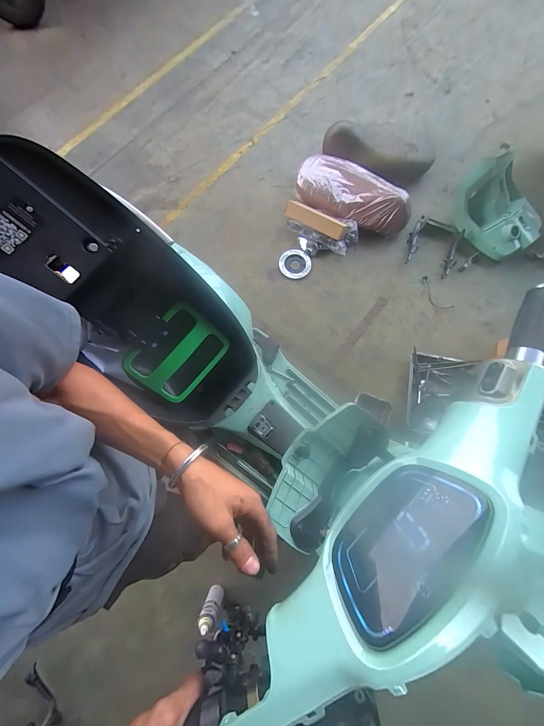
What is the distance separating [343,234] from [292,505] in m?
1.32

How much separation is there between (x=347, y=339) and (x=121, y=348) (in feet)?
3.67

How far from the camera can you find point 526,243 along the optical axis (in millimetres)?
1404

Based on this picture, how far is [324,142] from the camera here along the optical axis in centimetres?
146.4

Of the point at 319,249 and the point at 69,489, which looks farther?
the point at 319,249

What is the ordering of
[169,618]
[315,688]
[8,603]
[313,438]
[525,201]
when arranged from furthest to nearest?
[525,201] > [169,618] > [313,438] > [8,603] > [315,688]

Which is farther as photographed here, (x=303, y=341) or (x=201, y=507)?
(x=303, y=341)

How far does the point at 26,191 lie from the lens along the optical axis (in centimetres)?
38.1

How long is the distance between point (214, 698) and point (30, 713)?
142.7 cm

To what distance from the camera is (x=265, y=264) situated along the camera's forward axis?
146.7 cm

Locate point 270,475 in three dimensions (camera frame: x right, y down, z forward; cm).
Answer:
(-0.4, 37.2, 90.0)

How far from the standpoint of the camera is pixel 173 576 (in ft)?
4.17

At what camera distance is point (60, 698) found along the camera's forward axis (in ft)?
3.32

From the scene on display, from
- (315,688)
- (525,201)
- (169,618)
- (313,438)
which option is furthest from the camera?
(525,201)

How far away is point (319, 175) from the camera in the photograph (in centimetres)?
142.3

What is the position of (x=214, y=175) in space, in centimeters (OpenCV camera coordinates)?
(-33.9, -111.6, 161.8)

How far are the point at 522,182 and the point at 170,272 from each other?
2011 millimetres

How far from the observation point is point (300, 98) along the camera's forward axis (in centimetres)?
161.8

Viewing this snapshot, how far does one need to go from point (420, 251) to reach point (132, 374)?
5.168 ft

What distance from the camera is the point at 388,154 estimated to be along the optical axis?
151.0 cm

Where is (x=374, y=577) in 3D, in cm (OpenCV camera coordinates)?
(8.5, 17.7, 22.2)

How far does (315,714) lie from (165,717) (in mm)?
135

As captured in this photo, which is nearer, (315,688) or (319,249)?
(315,688)
